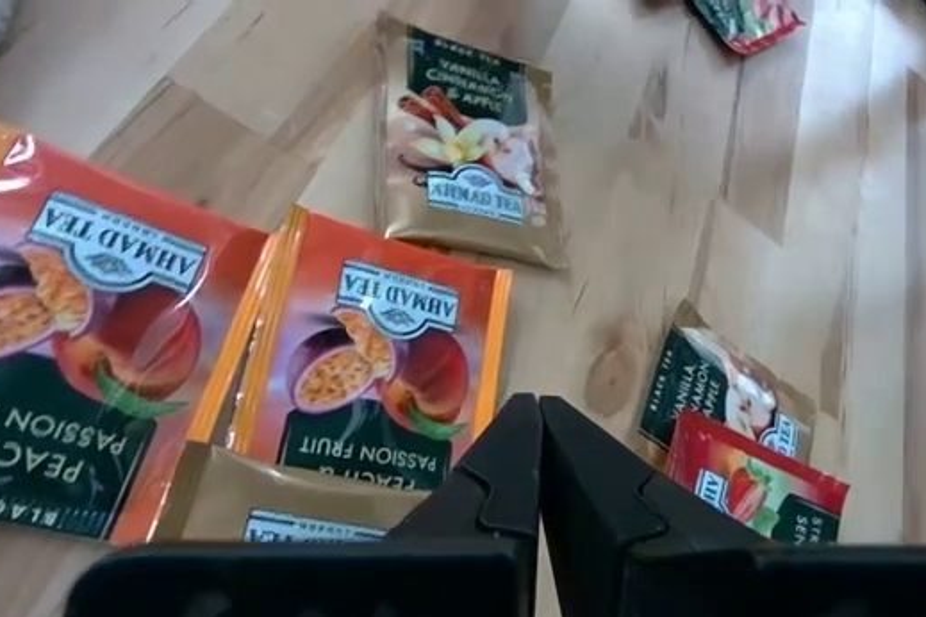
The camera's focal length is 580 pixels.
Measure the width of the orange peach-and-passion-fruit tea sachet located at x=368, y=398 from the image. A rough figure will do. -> approx. 6 cm
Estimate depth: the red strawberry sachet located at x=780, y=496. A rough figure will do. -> approx. 19 cm
